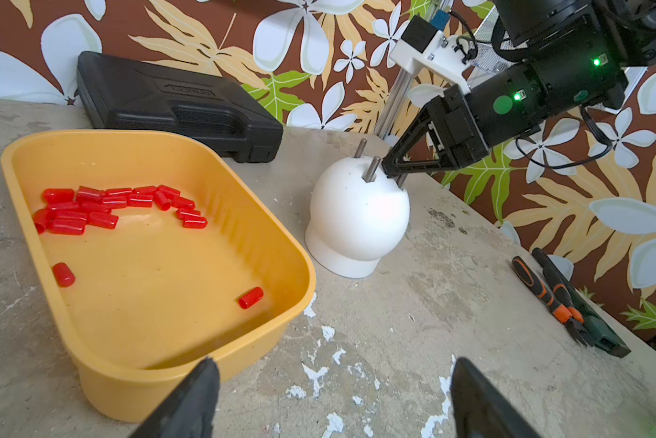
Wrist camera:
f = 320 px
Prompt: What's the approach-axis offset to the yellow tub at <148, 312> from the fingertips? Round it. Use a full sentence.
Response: The yellow tub at <148, 312> lies ahead of the gripper tips, along the gripper axis, by 0.12 m.

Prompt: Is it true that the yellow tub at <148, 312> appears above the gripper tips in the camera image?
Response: Yes.

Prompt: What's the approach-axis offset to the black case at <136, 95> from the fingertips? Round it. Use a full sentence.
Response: The black case at <136, 95> lies ahead of the gripper tips, along the gripper axis, by 0.33 m.

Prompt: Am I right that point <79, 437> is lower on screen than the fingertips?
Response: Yes.

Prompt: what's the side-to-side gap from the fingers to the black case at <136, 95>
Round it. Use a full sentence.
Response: Centering the tool tip on the black case at <136, 95> calls for a sideways translation of 0.24 m left.

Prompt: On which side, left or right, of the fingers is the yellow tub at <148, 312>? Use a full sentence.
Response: To center on the yellow tub at <148, 312>, the arm must translate left.

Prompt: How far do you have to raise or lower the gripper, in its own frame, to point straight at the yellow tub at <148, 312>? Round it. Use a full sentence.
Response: The up/down move of the end effector in its own frame that lines it up with the yellow tub at <148, 312> is 0.10 m down.

